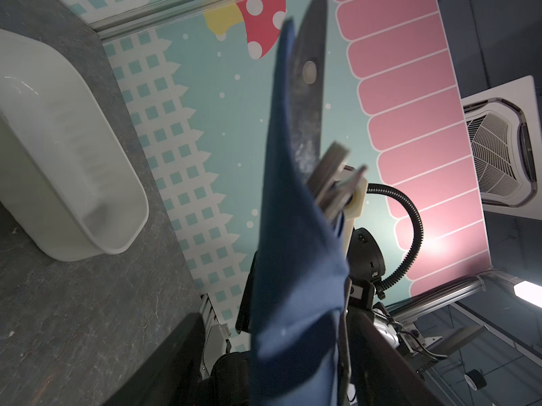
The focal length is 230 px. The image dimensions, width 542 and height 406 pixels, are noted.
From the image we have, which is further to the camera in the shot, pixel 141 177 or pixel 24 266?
pixel 141 177

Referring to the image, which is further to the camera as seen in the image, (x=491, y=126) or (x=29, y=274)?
(x=491, y=126)

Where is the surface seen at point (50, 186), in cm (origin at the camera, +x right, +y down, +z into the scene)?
(-21.6, -1.6, 22.7)

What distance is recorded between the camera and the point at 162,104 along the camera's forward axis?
0.634 meters

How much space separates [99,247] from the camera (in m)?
0.264

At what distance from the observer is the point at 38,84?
30.6cm

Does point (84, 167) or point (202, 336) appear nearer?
point (202, 336)

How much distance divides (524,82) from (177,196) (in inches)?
86.62

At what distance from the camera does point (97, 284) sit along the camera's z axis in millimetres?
325

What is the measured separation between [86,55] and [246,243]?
1.823 feet

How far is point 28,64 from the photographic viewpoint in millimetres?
280

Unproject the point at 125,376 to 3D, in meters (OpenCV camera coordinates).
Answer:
(-0.200, 0.224, 0.325)

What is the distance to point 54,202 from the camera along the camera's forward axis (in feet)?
0.769

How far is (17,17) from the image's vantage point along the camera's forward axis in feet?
1.088

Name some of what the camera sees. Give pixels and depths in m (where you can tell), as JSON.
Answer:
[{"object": "napkin", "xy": [297, 263]}, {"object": "white tub", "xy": [51, 140], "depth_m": 0.322}]

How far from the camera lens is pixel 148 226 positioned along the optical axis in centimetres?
50.8

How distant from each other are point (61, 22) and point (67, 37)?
25 millimetres

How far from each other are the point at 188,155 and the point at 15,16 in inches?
14.67
